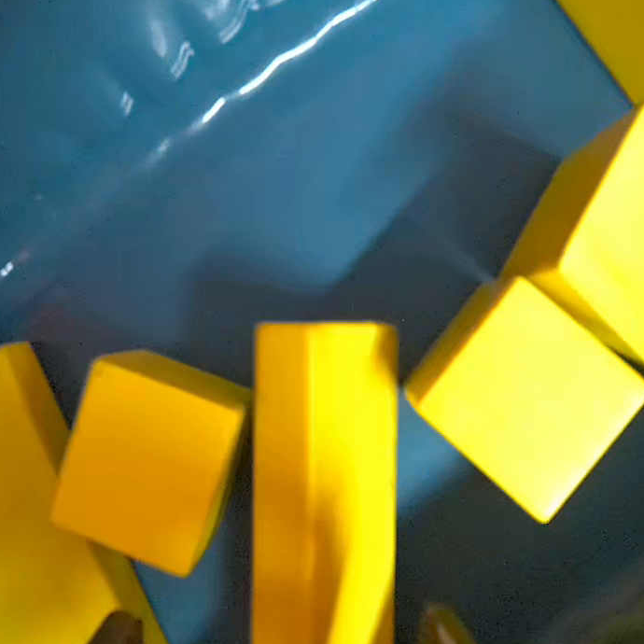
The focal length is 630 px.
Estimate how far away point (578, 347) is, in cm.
10.9
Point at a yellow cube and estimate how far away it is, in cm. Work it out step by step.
Position in the image: (523, 390)
Edge pixels: (468, 458), (580, 325)
Span in pixels = sqrt((580 - 468)**2 + (458 - 325)**2) = 174 px
True span ~ 2.9 cm
Depth = focal length * true span / span in pixels = 630 * 2.9 / 174 = 10.5 cm
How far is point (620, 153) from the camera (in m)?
0.109
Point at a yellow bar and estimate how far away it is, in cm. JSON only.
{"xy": [324, 367], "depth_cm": 11.0}
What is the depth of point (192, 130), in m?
0.147
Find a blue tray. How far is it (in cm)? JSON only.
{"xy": [237, 95], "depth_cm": 14.7}
